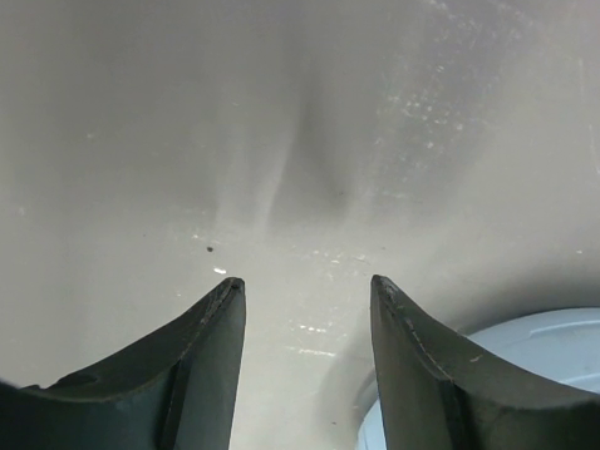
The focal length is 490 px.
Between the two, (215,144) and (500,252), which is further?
(500,252)

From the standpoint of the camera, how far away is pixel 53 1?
0.12 m

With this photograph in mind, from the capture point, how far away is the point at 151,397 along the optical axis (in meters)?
0.07

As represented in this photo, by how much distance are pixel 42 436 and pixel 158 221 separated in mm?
123

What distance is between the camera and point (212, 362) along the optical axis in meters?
0.10

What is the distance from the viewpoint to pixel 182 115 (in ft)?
0.45

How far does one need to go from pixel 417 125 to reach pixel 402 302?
0.05 metres

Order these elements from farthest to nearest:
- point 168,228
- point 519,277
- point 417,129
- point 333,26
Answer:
point 519,277, point 168,228, point 417,129, point 333,26

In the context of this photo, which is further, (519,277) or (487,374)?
(519,277)

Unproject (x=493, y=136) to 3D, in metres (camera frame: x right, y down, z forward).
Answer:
(0.058, -0.027, 0.146)

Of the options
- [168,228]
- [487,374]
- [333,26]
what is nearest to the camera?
[487,374]

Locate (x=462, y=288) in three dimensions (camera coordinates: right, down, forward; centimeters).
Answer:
(6.4, 2.5, 19.2)

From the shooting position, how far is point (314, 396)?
0.801ft

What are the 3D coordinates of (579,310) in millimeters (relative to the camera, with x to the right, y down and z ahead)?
(115, 35, 199)

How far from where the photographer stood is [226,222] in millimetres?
166

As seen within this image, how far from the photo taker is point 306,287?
189mm

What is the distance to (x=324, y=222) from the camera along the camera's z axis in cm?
16.7

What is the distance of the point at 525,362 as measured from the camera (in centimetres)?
18.2

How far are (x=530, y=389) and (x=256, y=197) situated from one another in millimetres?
108

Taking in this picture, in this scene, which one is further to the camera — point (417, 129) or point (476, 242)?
point (476, 242)

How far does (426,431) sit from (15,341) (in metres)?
0.19

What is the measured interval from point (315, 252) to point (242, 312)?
41mm

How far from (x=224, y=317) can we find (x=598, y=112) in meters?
0.12
